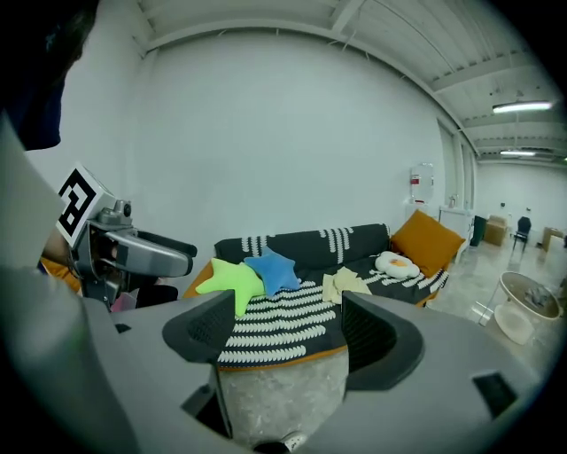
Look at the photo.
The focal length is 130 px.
<question>How far is the spot at (x=160, y=223) from the spot at (x=192, y=240) (m)? Roughly is fine. Answer in a sentence.</question>
<answer>The direct distance between the spot at (x=160, y=223) and the spot at (x=192, y=240) works out to 0.32 m.</answer>
<question>How far is the spot at (x=350, y=135) from the spot at (x=372, y=176) (m)? Roughly is fine. Answer in a sentence.</question>
<answer>The direct distance between the spot at (x=350, y=135) and the spot at (x=372, y=176) works out to 0.42 m.</answer>
<question>How far is the spot at (x=376, y=291) from the spot at (x=213, y=333) (m)? Roughly is fine. Answer in a sentence.</question>
<answer>The direct distance between the spot at (x=376, y=291) and the spot at (x=213, y=333) works out to 0.87 m.</answer>
<question>What's the range from the camera to the spot at (x=376, y=291) (m)? Roughly is fine. Answer in a sentence.</question>
<answer>From the viewpoint of this photo, the spot at (x=376, y=291) is 0.64 m away.</answer>
<question>What distance separates the spot at (x=372, y=176) from the camera (m)? Roughly is fine. Answer in a sentence.</question>
<answer>The spot at (x=372, y=176) is at a depth of 1.08 m.</answer>
<question>Between the spot at (x=160, y=223) and the spot at (x=213, y=333), which is at greater depth? Answer in a sentence.</question>
<answer>Measured from the camera, the farther of the spot at (x=160, y=223) and the spot at (x=213, y=333) is the spot at (x=160, y=223).</answer>
